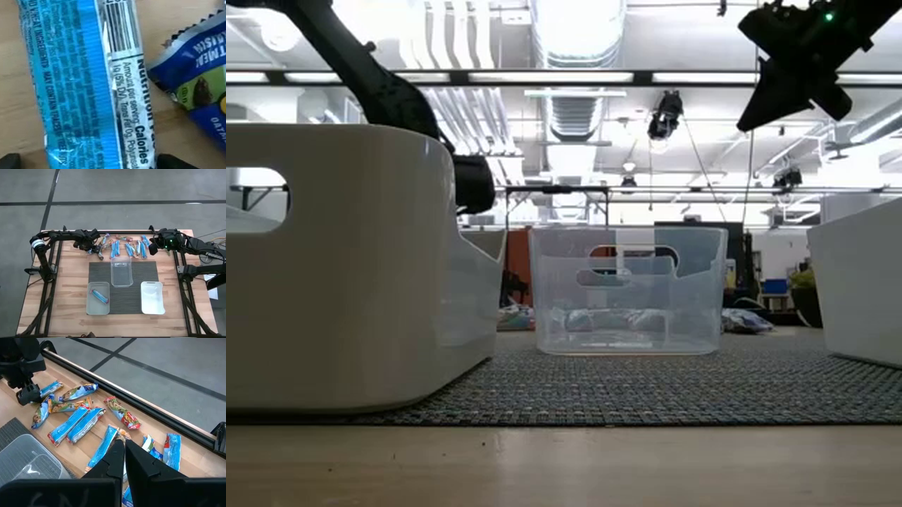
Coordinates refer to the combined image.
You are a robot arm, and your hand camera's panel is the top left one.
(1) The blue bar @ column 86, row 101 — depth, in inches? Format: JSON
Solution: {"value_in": 3.4}
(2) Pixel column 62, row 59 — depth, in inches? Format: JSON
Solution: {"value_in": 3.4}
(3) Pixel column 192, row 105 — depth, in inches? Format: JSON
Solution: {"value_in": 3.9}
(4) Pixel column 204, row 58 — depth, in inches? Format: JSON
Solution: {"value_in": 3.7}
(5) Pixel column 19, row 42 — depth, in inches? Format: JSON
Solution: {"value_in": 3.9}
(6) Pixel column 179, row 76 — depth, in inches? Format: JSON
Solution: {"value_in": 3.9}
